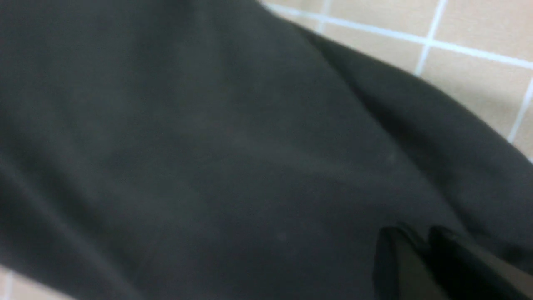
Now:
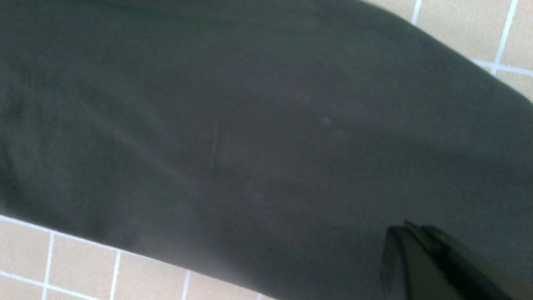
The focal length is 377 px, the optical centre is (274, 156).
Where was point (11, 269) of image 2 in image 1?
out of view
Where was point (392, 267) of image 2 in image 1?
on the gripper
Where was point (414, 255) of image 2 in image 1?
on the gripper
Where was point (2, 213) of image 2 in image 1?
out of view
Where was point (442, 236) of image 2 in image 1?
on the gripper
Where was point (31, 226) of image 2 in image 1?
out of view
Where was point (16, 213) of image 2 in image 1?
out of view
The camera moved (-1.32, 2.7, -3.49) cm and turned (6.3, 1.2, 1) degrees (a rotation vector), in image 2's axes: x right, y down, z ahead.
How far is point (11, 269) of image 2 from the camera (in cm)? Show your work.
In image 1: out of view, so can't triangulate
Depth: about 25.3 cm
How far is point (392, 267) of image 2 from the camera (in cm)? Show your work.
In image 1: it moves with the camera, so can't triangulate
Depth: about 9.4 cm
